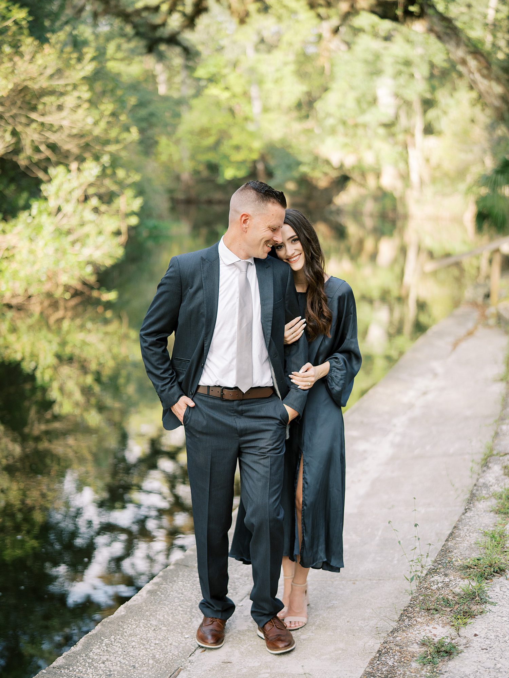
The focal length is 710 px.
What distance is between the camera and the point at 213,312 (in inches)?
126

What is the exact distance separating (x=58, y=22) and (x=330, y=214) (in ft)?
115

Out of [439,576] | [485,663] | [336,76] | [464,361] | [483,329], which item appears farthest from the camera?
[336,76]

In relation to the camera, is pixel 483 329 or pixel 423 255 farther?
pixel 423 255

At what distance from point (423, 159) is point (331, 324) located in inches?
1745

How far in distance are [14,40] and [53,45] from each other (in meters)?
0.93

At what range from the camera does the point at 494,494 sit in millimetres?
3936

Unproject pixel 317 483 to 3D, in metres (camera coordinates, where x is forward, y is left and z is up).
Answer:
(3.40, -0.30, -0.69)

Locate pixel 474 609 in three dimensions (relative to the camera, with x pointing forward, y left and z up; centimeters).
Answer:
(285, -88, -109)

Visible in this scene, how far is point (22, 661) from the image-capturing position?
4.30 meters

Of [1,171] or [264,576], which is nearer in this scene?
[264,576]

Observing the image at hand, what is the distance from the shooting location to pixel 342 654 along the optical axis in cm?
338

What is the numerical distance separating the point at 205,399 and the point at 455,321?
36.8 feet

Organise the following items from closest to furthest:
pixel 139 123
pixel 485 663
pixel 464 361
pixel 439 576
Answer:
pixel 485 663 < pixel 439 576 < pixel 464 361 < pixel 139 123

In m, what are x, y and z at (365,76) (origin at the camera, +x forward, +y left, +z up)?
(41.22, -6.49, 15.26)

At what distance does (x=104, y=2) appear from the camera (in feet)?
38.4

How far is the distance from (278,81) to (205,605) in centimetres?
4810

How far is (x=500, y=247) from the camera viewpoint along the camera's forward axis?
13.7m

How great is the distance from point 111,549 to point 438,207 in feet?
138

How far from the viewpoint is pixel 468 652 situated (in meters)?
2.58

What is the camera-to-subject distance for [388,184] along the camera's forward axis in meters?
47.4

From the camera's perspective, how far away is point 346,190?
49.2 metres

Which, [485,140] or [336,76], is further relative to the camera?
[336,76]
